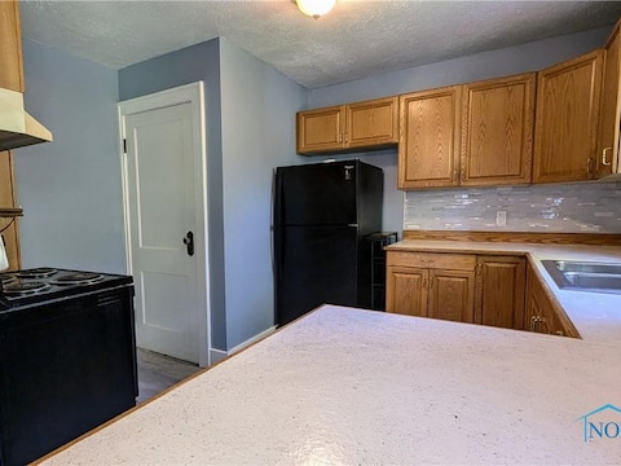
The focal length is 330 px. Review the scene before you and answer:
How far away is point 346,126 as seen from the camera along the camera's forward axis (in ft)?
9.84

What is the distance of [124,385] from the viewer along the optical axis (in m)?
1.64

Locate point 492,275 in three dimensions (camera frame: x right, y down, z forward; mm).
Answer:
(1207, 279, 2240)

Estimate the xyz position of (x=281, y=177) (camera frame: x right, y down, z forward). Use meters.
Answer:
(-0.25, -0.47, 2.85)

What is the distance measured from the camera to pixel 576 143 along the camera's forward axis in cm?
212

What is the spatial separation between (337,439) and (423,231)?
2.73 metres

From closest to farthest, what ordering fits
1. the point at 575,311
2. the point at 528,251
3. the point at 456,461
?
the point at 456,461, the point at 575,311, the point at 528,251

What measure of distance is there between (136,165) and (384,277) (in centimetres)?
226

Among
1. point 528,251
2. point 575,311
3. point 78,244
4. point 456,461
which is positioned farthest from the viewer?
point 78,244

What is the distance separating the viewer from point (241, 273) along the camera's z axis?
8.48 feet

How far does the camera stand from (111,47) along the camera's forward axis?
2.38 metres

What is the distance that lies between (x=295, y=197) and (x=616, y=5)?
93.1 inches

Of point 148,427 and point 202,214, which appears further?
point 202,214

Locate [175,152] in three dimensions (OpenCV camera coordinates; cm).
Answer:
(-105, -62, 257)

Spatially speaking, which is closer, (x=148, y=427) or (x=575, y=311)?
(x=148, y=427)

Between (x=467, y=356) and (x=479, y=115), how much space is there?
232 centimetres

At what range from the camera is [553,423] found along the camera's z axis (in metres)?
0.49

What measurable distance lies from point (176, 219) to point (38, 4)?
1.48 metres

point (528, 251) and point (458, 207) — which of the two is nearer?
point (528, 251)

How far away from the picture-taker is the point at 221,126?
2.34 metres

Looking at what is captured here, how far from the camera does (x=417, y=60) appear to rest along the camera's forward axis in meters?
2.73

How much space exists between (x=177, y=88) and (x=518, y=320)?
2.85 meters

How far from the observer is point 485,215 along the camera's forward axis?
2.77 metres
